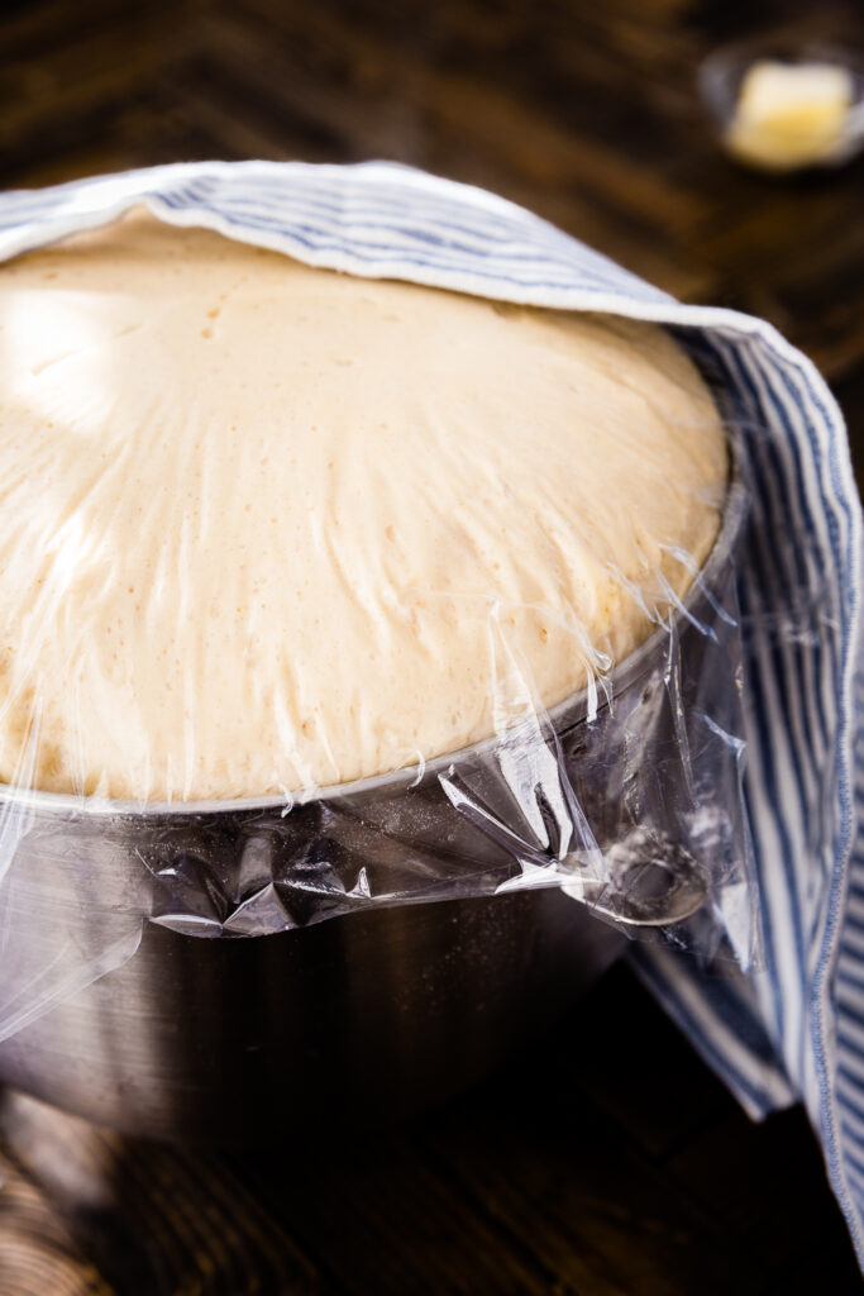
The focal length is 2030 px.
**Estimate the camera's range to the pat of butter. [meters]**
0.701 metres.

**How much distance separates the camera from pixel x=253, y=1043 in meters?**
0.418 metres.

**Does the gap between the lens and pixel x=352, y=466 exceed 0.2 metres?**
Yep.

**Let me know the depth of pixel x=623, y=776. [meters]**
0.415 metres.

